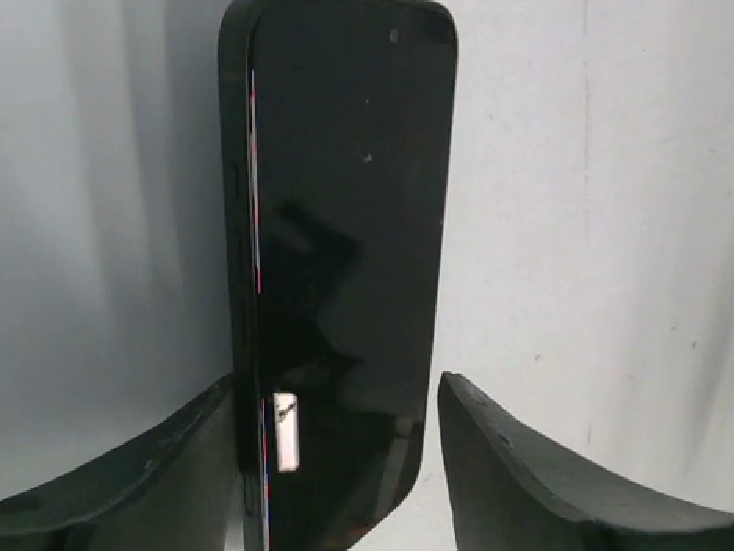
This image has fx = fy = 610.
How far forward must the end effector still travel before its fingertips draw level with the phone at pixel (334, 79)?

Around 36 millimeters to go.

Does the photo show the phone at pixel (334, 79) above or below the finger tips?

The phone at pixel (334, 79) appears above the finger tips in the photo.

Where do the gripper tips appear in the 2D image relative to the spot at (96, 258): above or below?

The gripper tips appear below the spot at (96, 258) in the 2D image.

